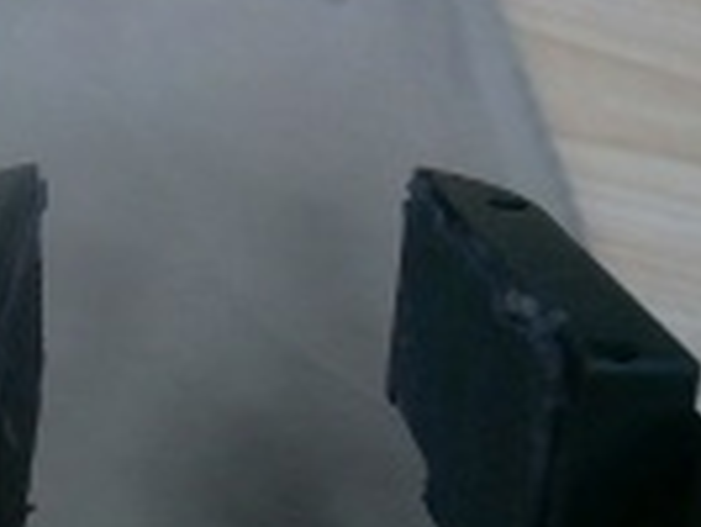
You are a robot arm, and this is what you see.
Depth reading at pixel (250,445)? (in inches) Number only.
5.5
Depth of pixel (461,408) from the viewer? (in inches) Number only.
3.5
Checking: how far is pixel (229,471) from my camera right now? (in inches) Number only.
5.5
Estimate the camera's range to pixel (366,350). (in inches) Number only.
5.8
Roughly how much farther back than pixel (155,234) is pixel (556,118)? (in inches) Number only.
1.0
